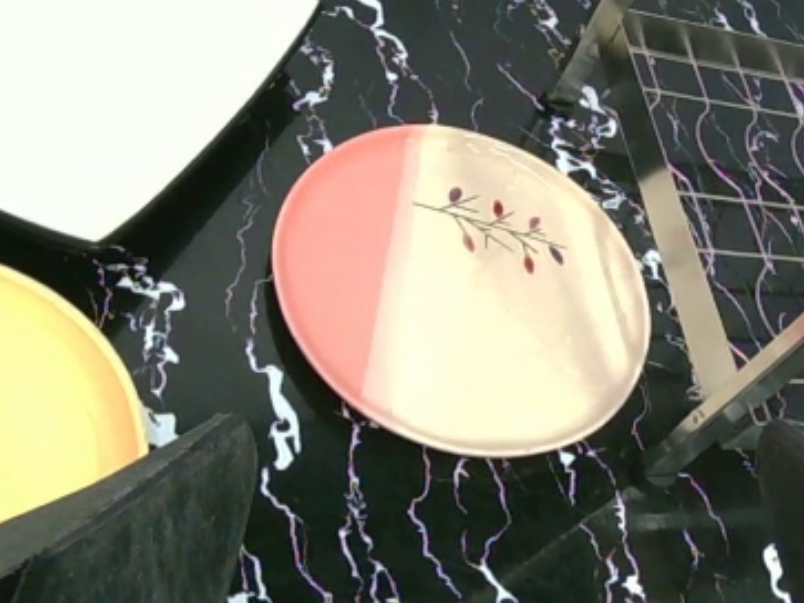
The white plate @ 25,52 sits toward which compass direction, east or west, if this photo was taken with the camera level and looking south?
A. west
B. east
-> B
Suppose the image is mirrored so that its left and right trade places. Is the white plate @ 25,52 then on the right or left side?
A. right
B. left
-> A
